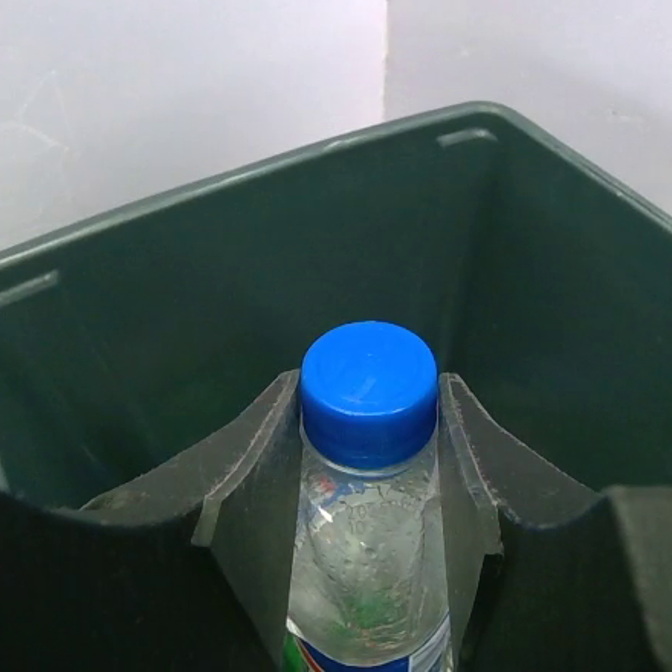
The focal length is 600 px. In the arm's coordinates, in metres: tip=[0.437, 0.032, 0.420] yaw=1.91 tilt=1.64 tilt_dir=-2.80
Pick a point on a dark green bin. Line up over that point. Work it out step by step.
Dark green bin: pixel (93, 347)
Going straight down, the gripper lands at: (371, 388)
Offset right in the image ≈ -0.130 m
Offset up in the image ≈ 0.101 m
Image right, in the arm's axes = (cos(yaw), sin(yaw)) = (cos(1.91), sin(1.91)) = (-0.333, 0.943)
Image up, in the arm's axes = (-sin(yaw), cos(yaw)) = (-0.943, -0.333)
Move = offset right × image right + offset up × image up = -0.130 × (-0.333, 0.943) + 0.101 × (-0.943, -0.333) = (-0.052, -0.156) m
Goal = tip + move = (0.437, 0.032) + (-0.052, -0.156) = (0.385, -0.124) m
Length of the move = √((-0.052)² + (-0.156)²) = 0.164 m
Lined up to begin with (within 0.02 m)? 0.164 ≥ 0.02, so no
